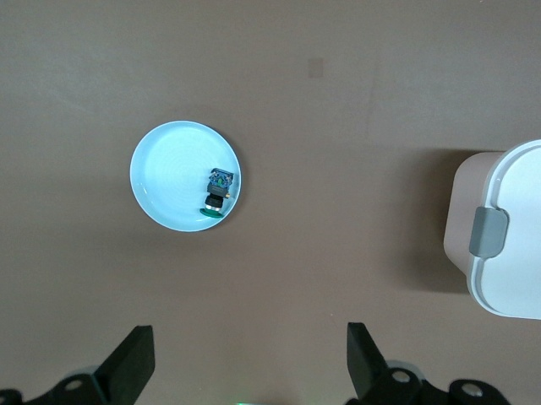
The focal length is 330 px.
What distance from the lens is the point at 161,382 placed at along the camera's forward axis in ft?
2.128

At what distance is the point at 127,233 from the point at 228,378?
0.344 metres

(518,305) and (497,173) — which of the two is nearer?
(497,173)

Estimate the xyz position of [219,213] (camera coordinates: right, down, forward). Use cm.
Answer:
(-9.0, 1.3, 55.0)

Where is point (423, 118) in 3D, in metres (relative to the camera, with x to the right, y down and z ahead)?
(0.241, -0.141, 0.523)

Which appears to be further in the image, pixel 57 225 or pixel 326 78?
pixel 57 225

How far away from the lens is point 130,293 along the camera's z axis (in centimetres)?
60.6

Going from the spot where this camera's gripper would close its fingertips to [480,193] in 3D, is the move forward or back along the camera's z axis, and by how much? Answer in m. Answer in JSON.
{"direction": "forward", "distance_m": 0.253}

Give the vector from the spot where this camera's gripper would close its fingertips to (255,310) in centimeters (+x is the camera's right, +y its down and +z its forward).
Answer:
(-2.2, 13.1, 44.3)

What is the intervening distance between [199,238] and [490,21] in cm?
57.4

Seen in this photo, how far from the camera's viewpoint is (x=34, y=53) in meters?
0.517

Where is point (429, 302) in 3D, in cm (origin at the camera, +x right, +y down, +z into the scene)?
(28.6, 17.6, 59.4)

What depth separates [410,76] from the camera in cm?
51.0

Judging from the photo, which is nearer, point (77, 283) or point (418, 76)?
point (418, 76)

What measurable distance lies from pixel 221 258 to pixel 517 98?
0.551 m

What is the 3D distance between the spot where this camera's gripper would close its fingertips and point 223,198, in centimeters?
40.1

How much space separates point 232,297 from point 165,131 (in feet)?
1.034

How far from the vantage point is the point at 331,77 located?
1.684ft

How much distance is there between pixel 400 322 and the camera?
605 millimetres

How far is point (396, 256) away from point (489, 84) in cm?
31.2

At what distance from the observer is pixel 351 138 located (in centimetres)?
53.3

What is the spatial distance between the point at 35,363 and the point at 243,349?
16.34 inches

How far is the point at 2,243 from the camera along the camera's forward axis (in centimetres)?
59.0

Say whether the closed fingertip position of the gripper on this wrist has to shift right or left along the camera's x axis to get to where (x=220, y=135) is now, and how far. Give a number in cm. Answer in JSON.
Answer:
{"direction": "left", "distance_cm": 7.7}

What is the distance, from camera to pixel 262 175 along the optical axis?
55.1 cm

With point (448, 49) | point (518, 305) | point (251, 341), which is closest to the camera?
point (518, 305)

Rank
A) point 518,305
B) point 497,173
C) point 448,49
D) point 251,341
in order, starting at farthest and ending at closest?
point 251,341 → point 448,49 → point 518,305 → point 497,173
